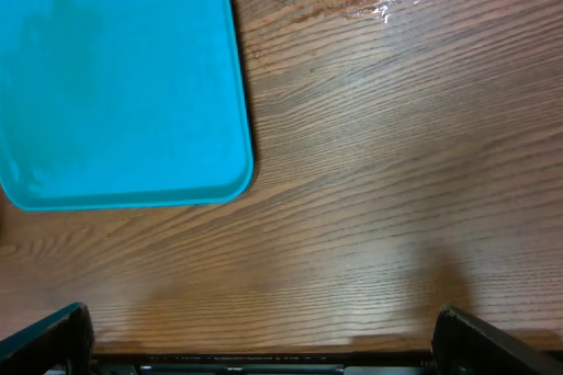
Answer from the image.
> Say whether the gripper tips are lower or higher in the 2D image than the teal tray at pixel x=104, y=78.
lower
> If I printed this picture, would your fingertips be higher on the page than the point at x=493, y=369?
yes
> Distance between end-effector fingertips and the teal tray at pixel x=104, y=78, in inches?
16.3
